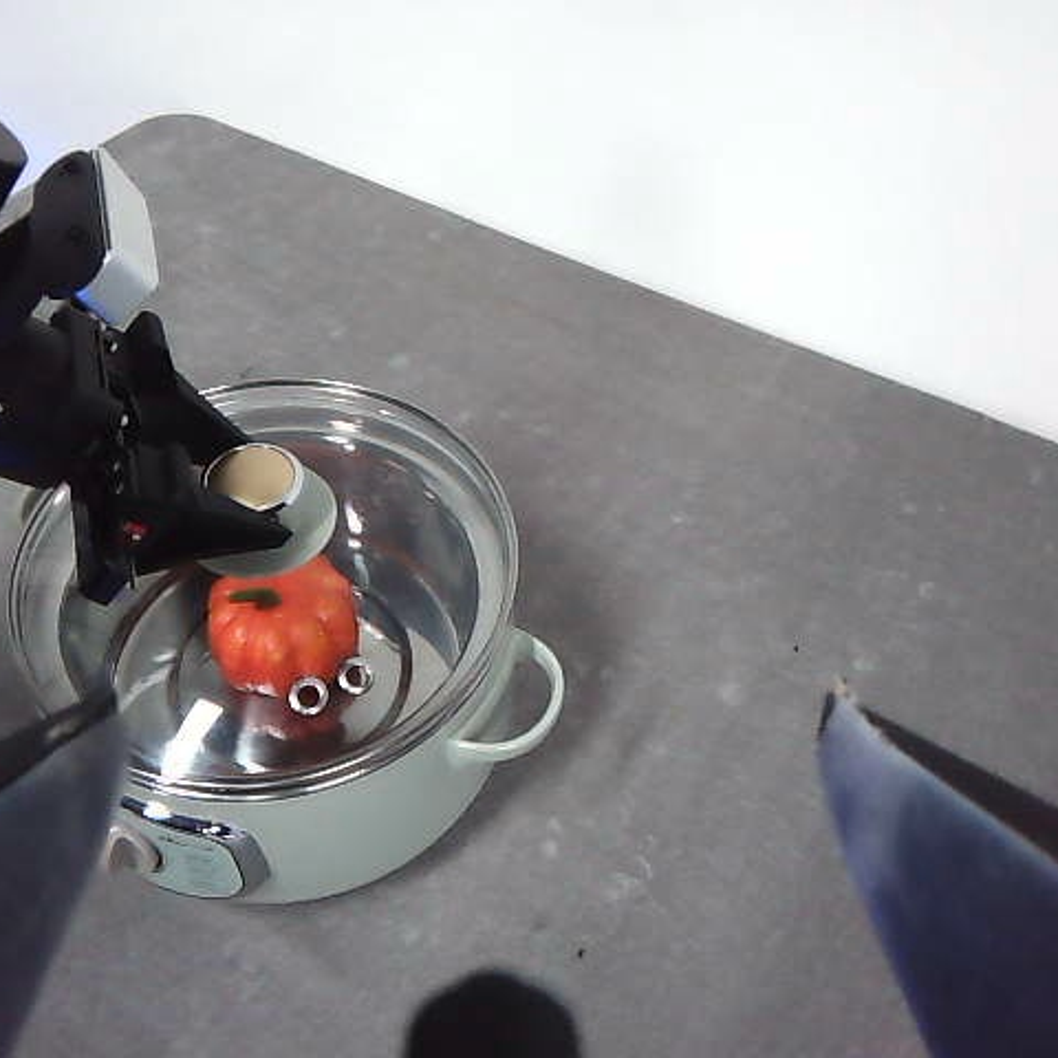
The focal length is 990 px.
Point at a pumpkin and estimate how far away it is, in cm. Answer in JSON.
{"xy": [285, 627], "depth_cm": 50.8}
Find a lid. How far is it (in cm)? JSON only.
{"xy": [422, 545], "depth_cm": 56.8}
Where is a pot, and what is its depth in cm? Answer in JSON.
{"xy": [250, 803], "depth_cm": 41.4}
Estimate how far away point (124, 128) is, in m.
1.11
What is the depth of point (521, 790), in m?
0.56
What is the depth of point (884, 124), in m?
0.68
